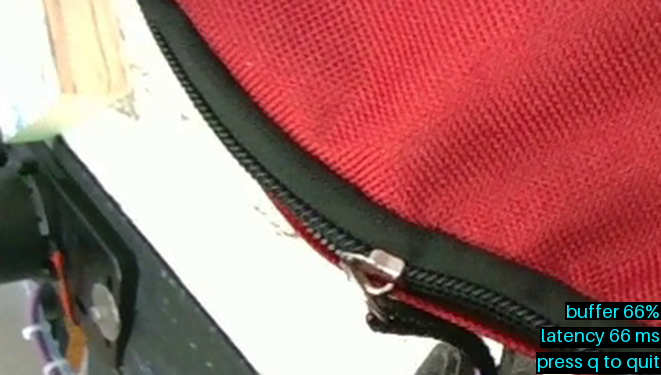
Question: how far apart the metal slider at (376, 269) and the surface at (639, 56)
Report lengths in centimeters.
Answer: 5.3

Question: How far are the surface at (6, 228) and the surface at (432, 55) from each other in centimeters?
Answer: 37.9

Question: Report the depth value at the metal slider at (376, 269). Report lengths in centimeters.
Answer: 13.1

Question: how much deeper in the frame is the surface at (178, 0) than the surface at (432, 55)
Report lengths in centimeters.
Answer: 2.5

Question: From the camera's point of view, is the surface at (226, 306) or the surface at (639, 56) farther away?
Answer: surface at (226, 306)

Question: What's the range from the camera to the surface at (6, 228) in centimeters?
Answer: 46.5

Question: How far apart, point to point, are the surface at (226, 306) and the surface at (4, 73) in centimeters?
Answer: 18.1

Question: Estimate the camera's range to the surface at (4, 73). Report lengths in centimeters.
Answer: 44.2

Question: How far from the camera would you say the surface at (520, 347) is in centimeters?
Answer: 12.3

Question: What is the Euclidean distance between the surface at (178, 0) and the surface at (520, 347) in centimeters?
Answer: 8.8

